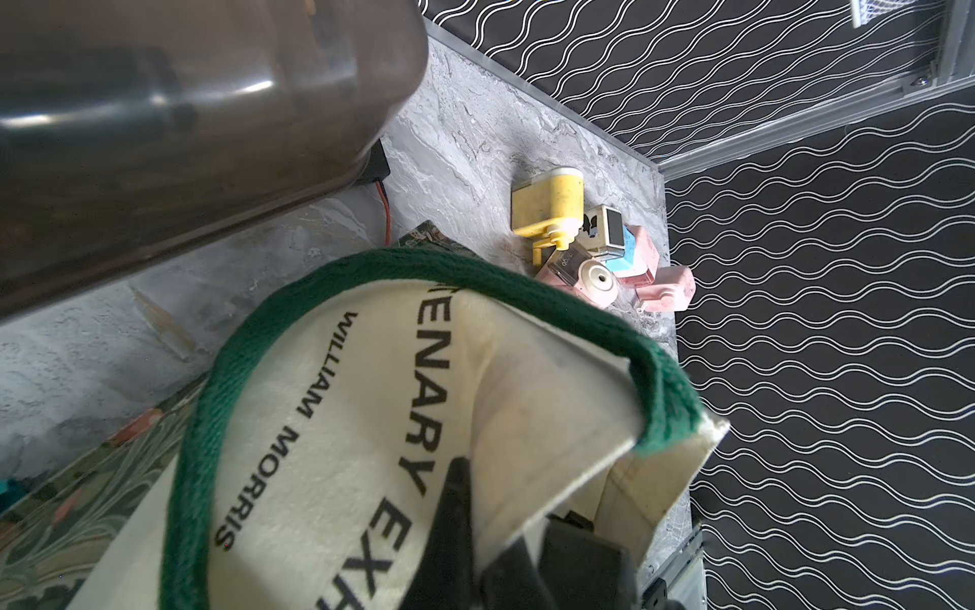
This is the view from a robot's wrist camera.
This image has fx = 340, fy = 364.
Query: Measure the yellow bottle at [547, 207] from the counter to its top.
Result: 79 millimetres
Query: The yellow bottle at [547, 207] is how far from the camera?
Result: 394 millimetres
